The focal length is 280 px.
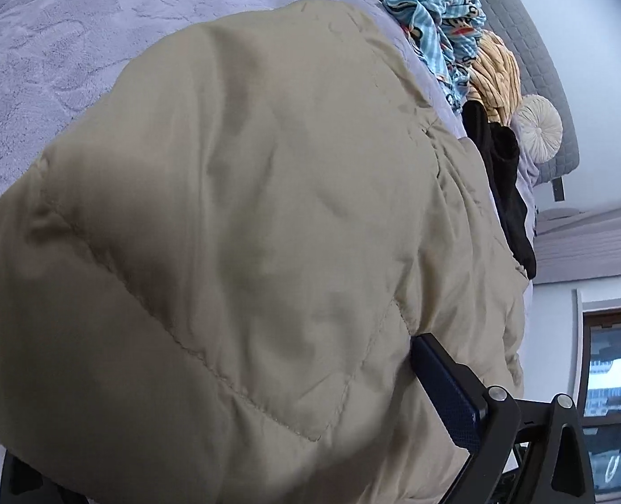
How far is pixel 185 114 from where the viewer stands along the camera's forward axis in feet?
0.21

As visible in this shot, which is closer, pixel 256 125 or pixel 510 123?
pixel 256 125

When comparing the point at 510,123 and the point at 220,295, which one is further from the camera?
the point at 510,123

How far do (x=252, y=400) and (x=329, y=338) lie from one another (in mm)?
28

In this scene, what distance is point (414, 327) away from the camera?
0.11 m

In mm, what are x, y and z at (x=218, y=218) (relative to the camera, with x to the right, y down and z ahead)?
(-23, -8, 66)

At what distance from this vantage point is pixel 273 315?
0.07 meters

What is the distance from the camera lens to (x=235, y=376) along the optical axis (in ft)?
0.20

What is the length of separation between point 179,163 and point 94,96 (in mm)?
65

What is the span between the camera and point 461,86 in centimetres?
41.6

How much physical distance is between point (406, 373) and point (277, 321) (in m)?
0.07

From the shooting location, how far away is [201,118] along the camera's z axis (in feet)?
0.22

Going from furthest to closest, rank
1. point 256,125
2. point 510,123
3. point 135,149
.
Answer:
point 510,123
point 256,125
point 135,149

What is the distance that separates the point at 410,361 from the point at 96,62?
185mm

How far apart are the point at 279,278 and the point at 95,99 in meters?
0.10

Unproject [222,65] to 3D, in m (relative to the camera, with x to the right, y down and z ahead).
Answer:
(-0.028, -0.061, 0.072)

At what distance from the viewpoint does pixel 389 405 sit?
0.09 metres

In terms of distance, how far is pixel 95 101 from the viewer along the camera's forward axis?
0.228 feet

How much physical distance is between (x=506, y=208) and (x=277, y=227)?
61.7 cm

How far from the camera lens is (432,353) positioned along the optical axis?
93 mm

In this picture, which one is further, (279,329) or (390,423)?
(390,423)

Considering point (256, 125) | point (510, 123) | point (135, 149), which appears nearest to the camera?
point (135, 149)

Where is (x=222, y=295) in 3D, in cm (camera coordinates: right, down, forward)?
(-2.1, 1.1, 6.4)
